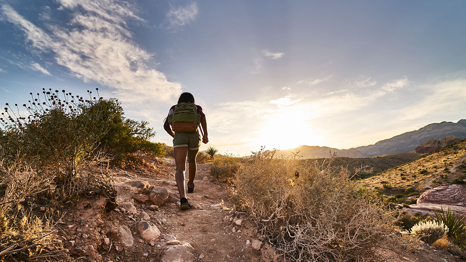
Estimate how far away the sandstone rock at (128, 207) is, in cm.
324.4
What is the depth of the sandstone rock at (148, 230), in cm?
292.0
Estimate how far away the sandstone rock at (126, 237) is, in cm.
267.2
